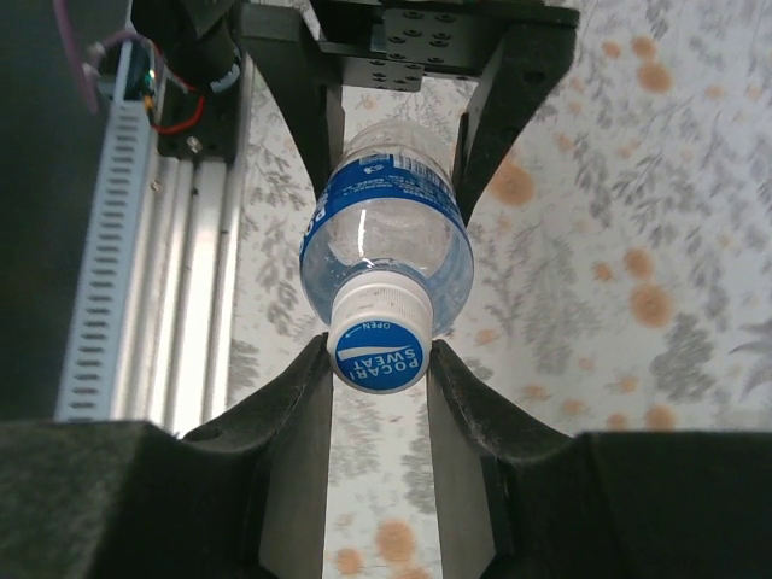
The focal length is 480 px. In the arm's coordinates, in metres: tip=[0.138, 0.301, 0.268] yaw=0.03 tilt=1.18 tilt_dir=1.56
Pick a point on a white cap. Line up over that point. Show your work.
White cap: pixel (380, 350)
Going straight down, the gripper lands at: (382, 348)
Gap right in the image ~ -0.002 m
Gap up in the image ~ -0.005 m
Image right, in the arm's axes = (cos(yaw), sin(yaw)) = (cos(0.03), sin(0.03)) = (1.000, 0.030)
Image up, in the arm's axes = (-sin(yaw), cos(yaw)) = (-0.030, 1.000)
Move = gap right * image right + gap up * image up = -0.002 * (1.000, 0.030) + (-0.005) * (-0.030, 1.000) = (-0.002, -0.005) m
New position = tip + move = (0.138, 0.301) + (-0.002, -0.005) = (0.136, 0.296) m
Length of the move = sqrt((-0.002)**2 + (-0.005)**2) = 0.005 m
Lined up before the move (within 0.02 m)? 0.005 < 0.02, so yes
